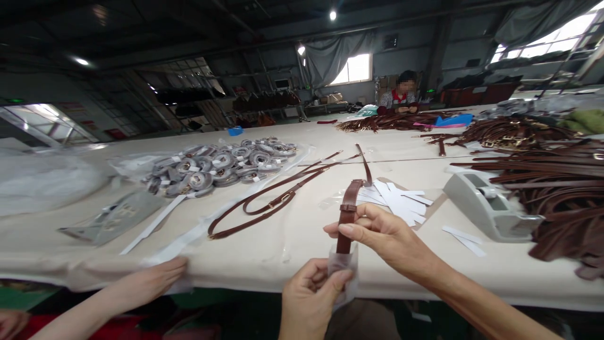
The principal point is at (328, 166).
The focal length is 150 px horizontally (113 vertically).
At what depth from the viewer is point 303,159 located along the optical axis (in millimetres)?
844

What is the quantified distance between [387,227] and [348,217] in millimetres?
50

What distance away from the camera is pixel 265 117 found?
372.5 cm

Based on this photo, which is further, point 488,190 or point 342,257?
point 488,190

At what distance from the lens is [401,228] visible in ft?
0.582

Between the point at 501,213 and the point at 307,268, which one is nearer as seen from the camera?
the point at 307,268

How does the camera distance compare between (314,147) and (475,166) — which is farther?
(314,147)

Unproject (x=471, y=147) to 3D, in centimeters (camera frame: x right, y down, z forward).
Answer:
(67.9, -12.2, 72.0)

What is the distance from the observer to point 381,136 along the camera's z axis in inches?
42.80

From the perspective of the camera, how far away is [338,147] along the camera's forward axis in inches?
38.00

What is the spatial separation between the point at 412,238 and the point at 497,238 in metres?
0.341

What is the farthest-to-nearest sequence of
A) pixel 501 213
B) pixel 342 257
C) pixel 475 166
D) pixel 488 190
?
pixel 475 166 → pixel 488 190 → pixel 501 213 → pixel 342 257

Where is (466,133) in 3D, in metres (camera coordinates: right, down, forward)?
(0.771, -0.249, 0.849)

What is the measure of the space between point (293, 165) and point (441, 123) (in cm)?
112.5

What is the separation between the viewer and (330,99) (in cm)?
536.5

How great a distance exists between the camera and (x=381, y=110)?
1.723 m

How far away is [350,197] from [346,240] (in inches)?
2.96

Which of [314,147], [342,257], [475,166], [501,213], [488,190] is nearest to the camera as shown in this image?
[342,257]

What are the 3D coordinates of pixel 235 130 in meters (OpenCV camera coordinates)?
(-1.087, -0.580, 1.785)

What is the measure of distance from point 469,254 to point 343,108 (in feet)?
20.961

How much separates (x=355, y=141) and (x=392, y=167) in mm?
446

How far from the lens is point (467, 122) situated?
1021mm

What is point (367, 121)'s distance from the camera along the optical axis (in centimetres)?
128.2
